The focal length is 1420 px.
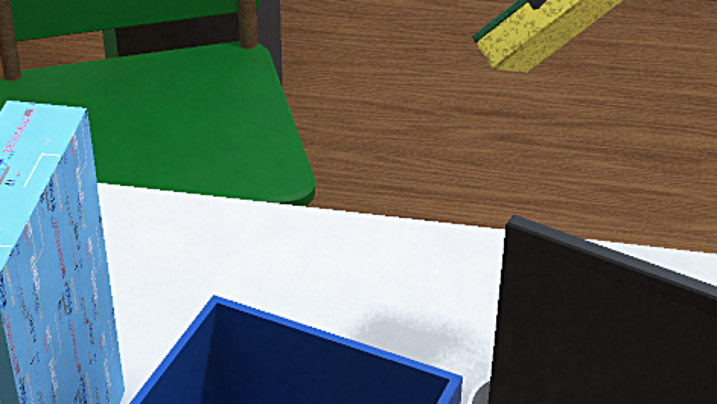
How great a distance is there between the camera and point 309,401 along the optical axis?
108.6cm

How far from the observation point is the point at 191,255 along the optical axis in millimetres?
1287

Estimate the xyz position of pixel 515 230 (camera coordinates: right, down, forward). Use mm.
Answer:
(67, 13, 621)

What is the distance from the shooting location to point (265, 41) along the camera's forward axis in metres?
2.477

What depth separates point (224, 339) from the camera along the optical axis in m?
1.085

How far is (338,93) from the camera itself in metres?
2.986

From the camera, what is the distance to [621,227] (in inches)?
104.55

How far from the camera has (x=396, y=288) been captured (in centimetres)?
125.6

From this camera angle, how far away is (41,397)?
37.19 inches

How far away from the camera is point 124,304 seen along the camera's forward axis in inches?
48.65
